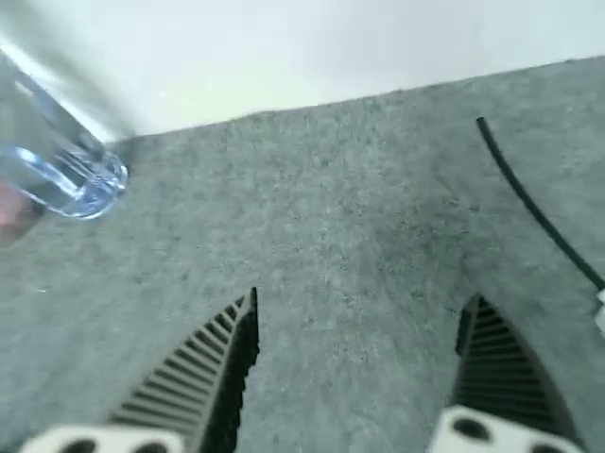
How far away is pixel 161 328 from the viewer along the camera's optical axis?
289 mm

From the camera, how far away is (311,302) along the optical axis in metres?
0.278

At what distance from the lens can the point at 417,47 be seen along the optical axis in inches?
11.73

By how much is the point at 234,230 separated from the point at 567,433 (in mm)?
254

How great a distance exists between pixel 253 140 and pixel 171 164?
0.069m

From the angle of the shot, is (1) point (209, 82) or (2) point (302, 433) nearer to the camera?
(2) point (302, 433)

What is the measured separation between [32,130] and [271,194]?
0.156 meters

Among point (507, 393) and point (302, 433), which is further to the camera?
point (302, 433)

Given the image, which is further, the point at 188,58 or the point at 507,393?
the point at 188,58

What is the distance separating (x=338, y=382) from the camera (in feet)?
0.840

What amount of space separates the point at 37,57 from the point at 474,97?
30.5cm

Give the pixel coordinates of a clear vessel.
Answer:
[71,174]

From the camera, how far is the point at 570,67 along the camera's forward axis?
1.031ft

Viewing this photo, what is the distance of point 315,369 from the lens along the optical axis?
26.1 centimetres

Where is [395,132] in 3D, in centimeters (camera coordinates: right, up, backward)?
(7.1, 7.1, -31.8)

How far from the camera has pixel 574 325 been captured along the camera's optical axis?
24.7 cm

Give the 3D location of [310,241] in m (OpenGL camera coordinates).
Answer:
(0.007, -0.009, -0.294)

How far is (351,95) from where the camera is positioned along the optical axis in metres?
0.333
